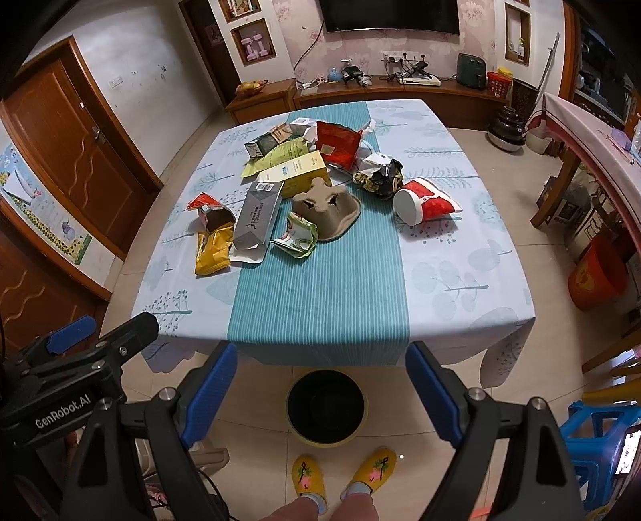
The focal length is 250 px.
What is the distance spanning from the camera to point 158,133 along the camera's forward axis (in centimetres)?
180.7

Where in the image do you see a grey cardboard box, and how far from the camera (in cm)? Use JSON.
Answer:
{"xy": [258, 215], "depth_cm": 34.7}

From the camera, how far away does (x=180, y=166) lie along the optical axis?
207.0cm

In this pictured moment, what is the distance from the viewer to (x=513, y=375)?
0.692 meters

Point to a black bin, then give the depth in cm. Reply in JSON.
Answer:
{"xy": [327, 402], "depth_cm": 77.0}

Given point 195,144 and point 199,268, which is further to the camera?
point 195,144

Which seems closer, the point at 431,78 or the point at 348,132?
the point at 348,132

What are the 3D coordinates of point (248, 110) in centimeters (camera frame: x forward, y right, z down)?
(142.7, -53.3, -120.0)

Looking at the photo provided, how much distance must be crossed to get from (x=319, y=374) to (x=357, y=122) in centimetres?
69.4

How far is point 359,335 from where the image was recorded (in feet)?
0.883

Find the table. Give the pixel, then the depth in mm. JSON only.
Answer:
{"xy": [461, 288], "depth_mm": 268}

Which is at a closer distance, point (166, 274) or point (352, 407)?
point (166, 274)

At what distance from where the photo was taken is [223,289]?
13.30 inches

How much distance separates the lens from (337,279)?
1.017 feet

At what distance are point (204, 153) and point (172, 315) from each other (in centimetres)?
239.0

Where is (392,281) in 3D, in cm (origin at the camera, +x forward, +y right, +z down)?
(29.3, 8.8, 0.7)

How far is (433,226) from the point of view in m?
0.320

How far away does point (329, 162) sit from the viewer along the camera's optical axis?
1.326 feet

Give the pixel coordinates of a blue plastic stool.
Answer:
[601, 441]

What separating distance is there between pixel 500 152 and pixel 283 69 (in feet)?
5.963

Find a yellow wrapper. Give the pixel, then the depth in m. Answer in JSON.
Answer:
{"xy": [214, 250], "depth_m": 0.349}

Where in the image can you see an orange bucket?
(597, 276)

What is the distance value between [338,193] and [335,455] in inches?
33.28
